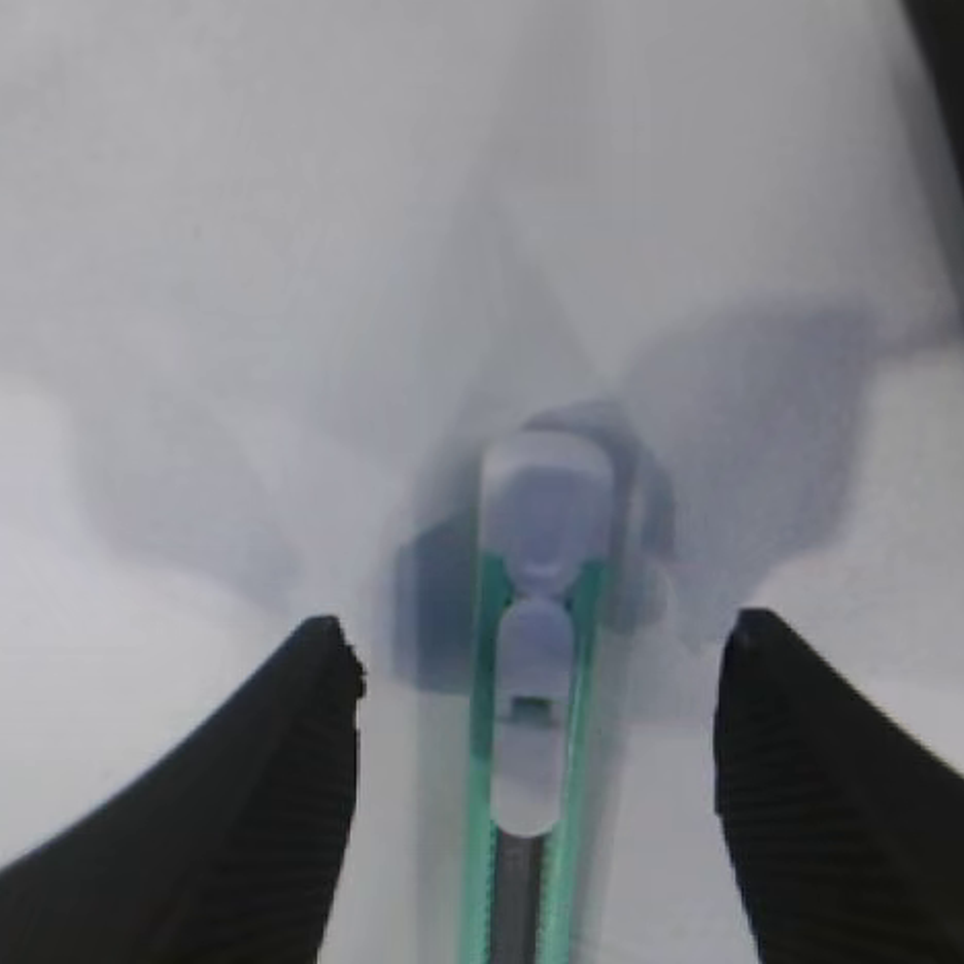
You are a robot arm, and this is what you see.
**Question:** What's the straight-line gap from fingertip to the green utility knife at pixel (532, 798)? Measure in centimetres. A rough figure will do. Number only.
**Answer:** 2

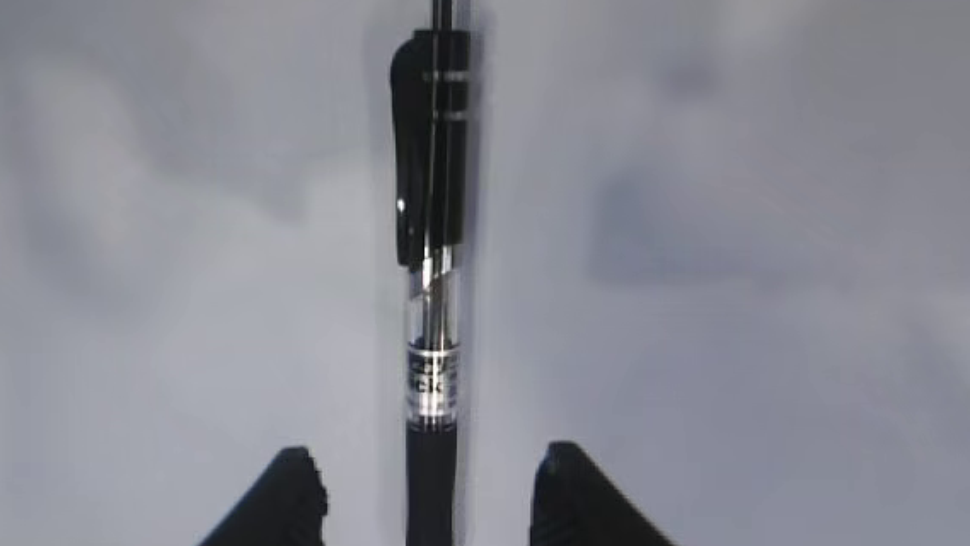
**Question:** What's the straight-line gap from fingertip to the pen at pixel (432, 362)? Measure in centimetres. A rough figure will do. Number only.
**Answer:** 6

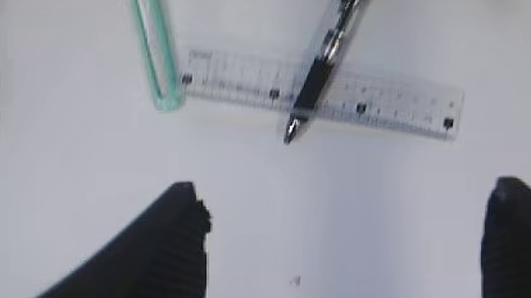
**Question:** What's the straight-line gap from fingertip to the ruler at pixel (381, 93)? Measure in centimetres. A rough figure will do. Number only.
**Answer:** 24

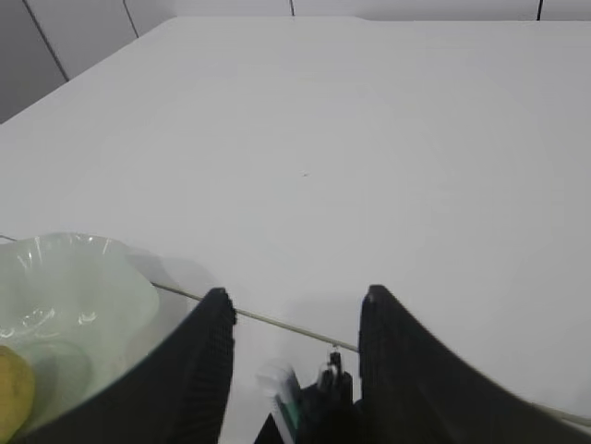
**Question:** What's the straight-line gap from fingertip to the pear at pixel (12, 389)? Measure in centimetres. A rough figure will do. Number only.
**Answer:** 25

